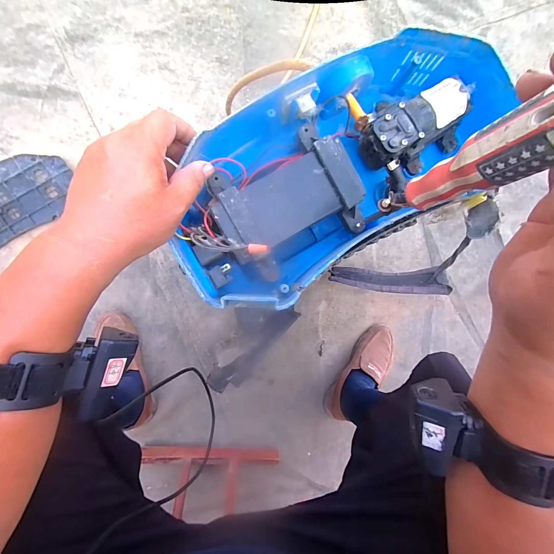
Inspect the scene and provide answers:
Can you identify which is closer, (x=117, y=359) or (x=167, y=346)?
(x=117, y=359)

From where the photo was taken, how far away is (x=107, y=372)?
230mm

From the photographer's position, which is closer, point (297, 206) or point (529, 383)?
point (529, 383)

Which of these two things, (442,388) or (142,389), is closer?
(442,388)

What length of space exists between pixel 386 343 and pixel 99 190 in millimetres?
696

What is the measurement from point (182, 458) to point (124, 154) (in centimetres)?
65.6

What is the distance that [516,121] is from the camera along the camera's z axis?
0.134 m

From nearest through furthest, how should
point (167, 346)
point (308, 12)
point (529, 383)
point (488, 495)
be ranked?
point (529, 383) < point (488, 495) < point (167, 346) < point (308, 12)

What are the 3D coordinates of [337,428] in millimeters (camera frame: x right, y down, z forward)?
(151, 377, 711)

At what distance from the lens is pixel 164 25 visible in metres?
0.705

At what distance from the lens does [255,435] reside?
69.4cm

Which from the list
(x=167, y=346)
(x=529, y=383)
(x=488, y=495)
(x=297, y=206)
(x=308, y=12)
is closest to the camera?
(x=529, y=383)

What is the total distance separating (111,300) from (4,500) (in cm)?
52.7

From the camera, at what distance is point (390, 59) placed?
311 millimetres

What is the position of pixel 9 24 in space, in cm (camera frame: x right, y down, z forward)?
(-60.4, -56.9, 64.5)

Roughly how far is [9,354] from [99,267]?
0.072 meters

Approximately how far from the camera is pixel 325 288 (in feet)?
2.465

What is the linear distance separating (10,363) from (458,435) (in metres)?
0.301

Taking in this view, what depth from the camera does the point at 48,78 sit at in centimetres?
65.8

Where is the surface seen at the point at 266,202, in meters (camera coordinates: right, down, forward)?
(-0.011, -0.074, 0.283)

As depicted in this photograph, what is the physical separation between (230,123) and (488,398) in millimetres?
314

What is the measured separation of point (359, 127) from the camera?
0.309 meters

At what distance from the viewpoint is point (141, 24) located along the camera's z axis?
69.8cm
